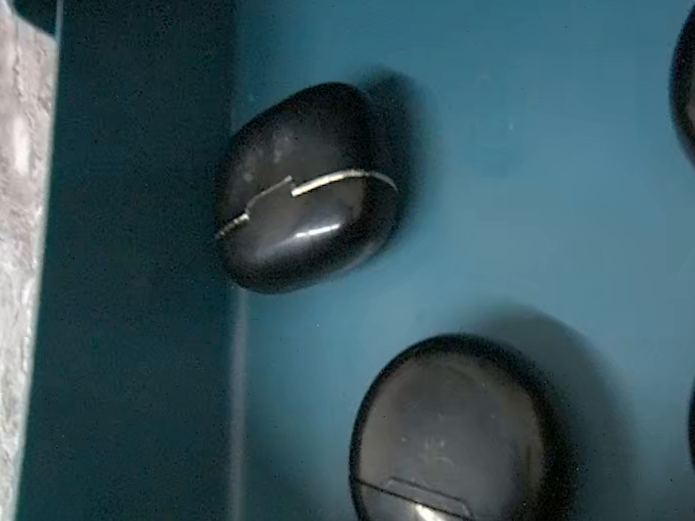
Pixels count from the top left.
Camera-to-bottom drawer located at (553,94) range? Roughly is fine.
It's 133 millimetres away.
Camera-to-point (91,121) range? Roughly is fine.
It's 158 millimetres away.
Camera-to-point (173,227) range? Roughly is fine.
It's 166 millimetres away.
